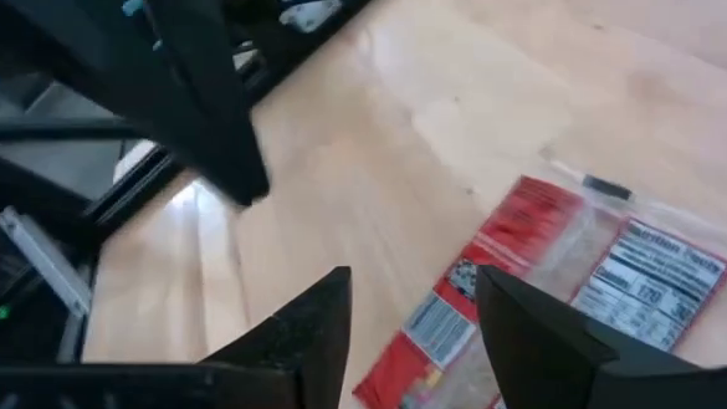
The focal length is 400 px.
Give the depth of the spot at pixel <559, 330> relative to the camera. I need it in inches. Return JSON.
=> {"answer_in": 2.6}
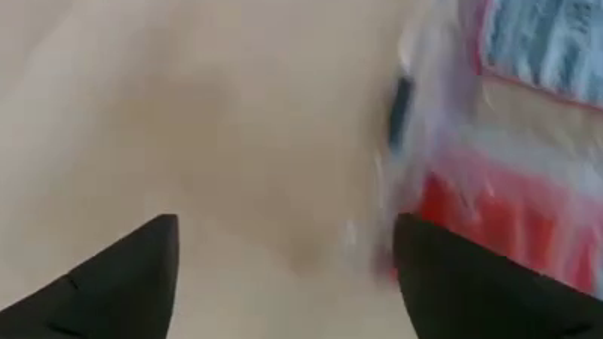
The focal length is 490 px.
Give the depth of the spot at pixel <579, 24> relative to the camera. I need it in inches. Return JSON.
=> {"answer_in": 5.9}
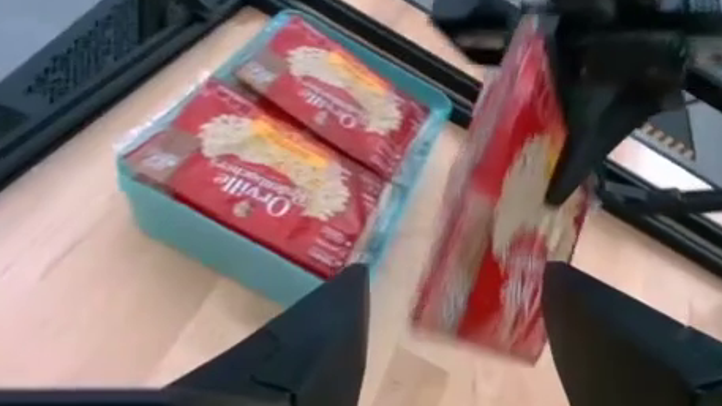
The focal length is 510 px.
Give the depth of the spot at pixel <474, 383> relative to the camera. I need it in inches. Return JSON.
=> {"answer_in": 15.7}
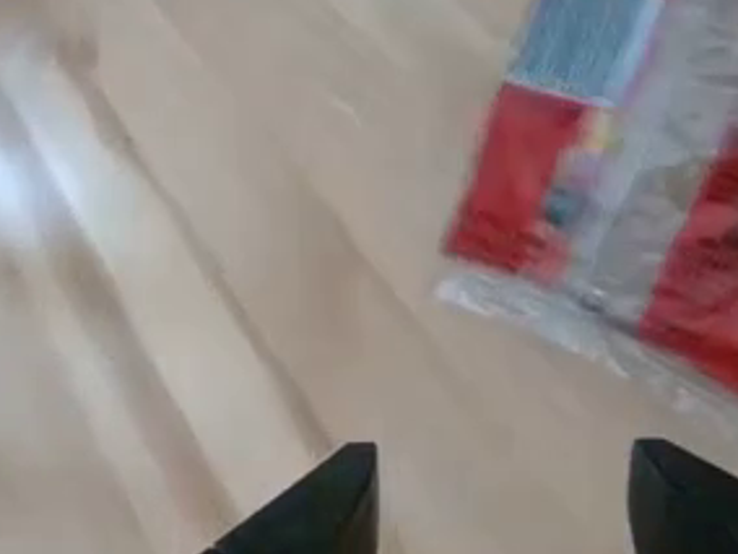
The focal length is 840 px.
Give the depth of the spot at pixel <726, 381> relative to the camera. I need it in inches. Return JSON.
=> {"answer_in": 6.9}
